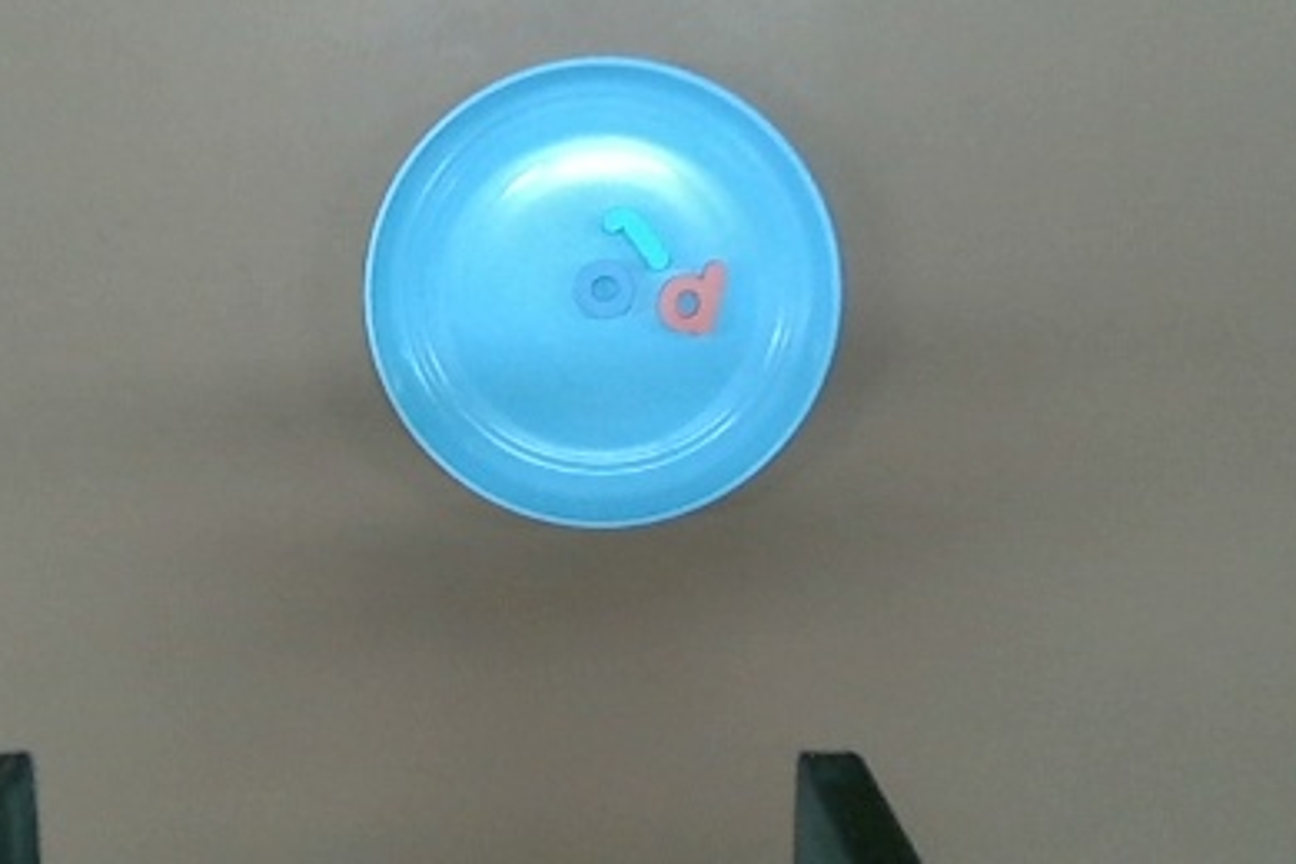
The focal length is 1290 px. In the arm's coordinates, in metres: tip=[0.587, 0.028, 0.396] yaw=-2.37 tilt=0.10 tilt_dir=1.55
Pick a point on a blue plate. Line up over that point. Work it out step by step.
Blue plate: at (606, 280)
Spot straight below the gripper: (546, 292)
Gap right in the image ≈ 0.025 m
Gap up in the image ≈ 0.005 m
Image right, in the arm's axes = (cos(yaw), sin(yaw)) = (cos(-2.37), sin(-2.37)) = (-0.717, -0.697)
Image up, in the arm's axes = (-sin(yaw), cos(yaw)) = (0.697, -0.717)
Move = gap right × image right + gap up × image up = 0.025 × (-0.717, -0.697) + 0.005 × (0.697, -0.717) = (-0.014, -0.021) m
Target = tip + move = (0.587, 0.028) + (-0.014, -0.021) = (0.573, 0.007) m
Distance to move = √((-0.014)² + (-0.021)²) = 0.025 m
Already lined up (within 0.02 m)? 0.025 ≥ 0.02, so no
